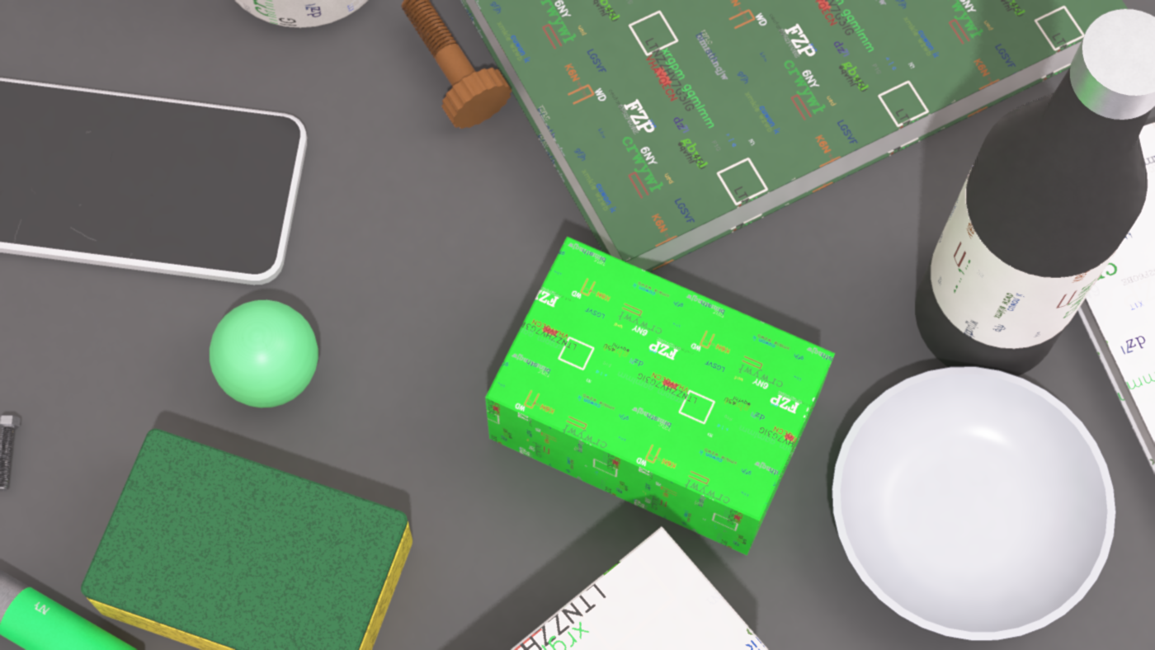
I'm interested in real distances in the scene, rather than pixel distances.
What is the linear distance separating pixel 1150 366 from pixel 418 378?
0.970 feet

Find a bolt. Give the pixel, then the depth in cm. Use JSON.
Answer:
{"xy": [467, 83], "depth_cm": 87.3}

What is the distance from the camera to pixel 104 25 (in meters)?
0.91

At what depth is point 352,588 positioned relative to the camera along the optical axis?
2.595ft

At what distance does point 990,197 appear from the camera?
73.4cm

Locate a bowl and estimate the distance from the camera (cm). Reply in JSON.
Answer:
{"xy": [973, 503], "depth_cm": 83.9}

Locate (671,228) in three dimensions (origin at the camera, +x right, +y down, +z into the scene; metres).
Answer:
(0.038, -0.039, 0.853)

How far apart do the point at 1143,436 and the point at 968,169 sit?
13.4 cm

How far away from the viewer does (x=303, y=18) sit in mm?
899

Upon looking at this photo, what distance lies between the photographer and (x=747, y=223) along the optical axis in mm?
882

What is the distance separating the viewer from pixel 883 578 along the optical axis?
81.7 centimetres

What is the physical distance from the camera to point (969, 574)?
829 mm

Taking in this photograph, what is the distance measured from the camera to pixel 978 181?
74.0 cm

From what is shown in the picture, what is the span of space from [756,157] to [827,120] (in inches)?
1.36

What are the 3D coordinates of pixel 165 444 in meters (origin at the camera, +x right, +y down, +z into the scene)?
(-0.158, 0.046, 0.810)

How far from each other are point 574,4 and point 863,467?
23.0 cm

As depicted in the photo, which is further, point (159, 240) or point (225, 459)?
point (159, 240)

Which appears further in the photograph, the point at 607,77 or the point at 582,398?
the point at 607,77

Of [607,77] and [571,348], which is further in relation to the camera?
[607,77]
